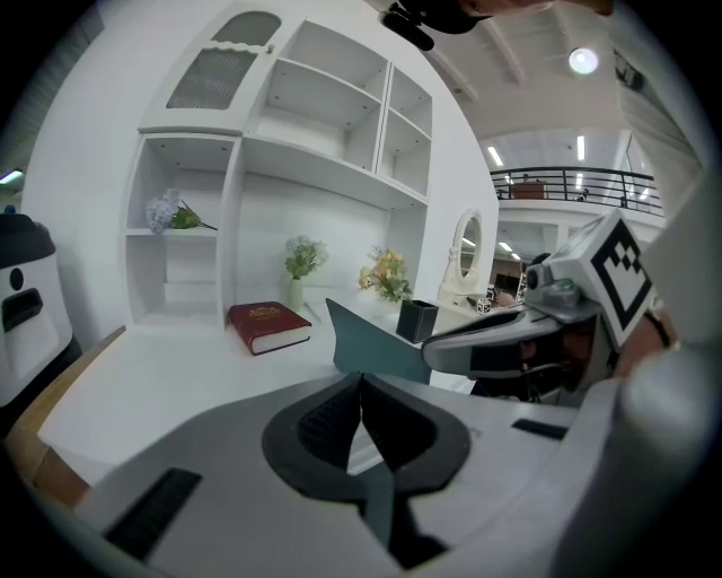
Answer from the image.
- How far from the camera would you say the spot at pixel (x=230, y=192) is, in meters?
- Close to 0.333 meters.
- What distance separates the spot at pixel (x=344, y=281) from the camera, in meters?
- I'd estimate 0.823 meters.
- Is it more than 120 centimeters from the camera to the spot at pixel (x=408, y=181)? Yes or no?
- no
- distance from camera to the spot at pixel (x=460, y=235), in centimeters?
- About 126.6 centimeters.
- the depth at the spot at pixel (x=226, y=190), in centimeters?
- Close to 30.7 centimeters.
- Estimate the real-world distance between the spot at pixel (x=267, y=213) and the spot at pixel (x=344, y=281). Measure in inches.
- About 17.7 inches.
